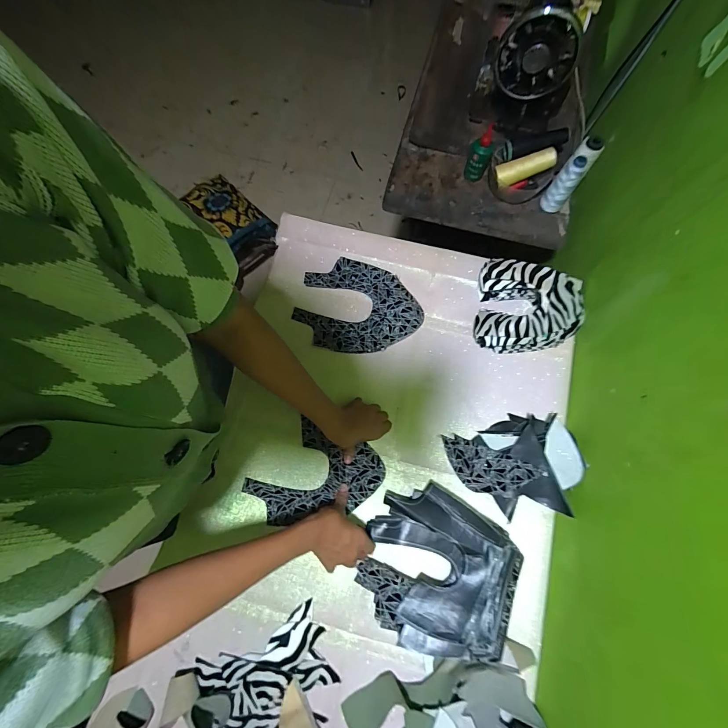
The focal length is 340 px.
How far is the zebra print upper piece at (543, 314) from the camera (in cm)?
61.6
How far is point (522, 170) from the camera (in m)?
0.66
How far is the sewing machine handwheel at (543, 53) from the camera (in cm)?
60.4
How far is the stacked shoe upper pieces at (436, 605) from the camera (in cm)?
50.9
